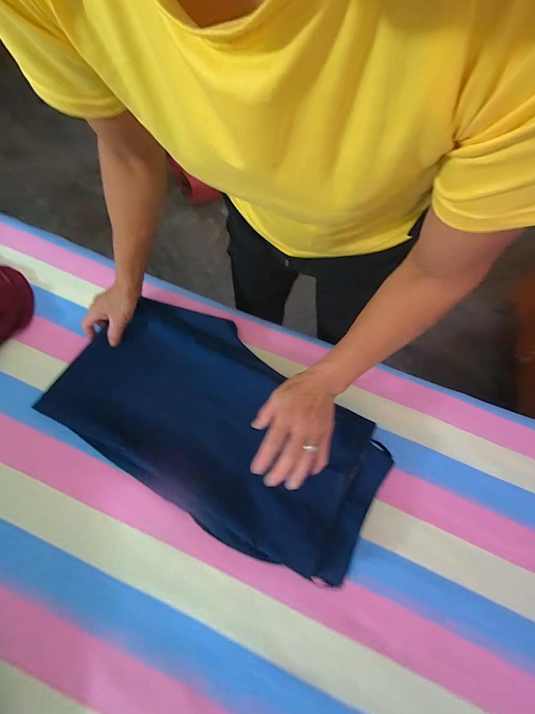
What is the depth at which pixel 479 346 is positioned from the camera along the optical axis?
110.6 centimetres

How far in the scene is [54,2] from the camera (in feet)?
0.514

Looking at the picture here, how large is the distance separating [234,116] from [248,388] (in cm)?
35.0

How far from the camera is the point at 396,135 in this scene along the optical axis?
0.153 m

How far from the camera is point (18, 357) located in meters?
0.453

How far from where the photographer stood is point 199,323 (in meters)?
0.497

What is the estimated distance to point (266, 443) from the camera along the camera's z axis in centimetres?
33.6

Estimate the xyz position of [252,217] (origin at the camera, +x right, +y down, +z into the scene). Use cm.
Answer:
(-2.3, -20.8, 41.0)

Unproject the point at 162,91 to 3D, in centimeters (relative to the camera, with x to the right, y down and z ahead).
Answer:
(-7.2, -18.0, 18.8)

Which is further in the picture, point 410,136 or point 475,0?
point 410,136

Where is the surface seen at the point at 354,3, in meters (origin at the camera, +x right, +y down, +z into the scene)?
(0.035, -0.145, 0.113)

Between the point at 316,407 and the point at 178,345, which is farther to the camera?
the point at 178,345

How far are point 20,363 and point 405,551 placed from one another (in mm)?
661

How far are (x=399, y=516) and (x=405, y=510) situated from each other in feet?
0.043

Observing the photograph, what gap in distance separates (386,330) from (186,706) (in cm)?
47.3

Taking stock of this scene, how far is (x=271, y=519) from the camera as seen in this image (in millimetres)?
362

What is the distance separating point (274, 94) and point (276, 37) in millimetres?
22

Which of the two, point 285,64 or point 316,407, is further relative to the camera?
point 316,407

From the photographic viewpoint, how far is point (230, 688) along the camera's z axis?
316mm

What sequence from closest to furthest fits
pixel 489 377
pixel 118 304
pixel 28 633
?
pixel 28 633, pixel 118 304, pixel 489 377

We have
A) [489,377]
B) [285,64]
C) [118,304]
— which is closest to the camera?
[285,64]

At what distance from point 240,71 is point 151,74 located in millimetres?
85

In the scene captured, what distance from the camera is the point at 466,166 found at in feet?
0.545
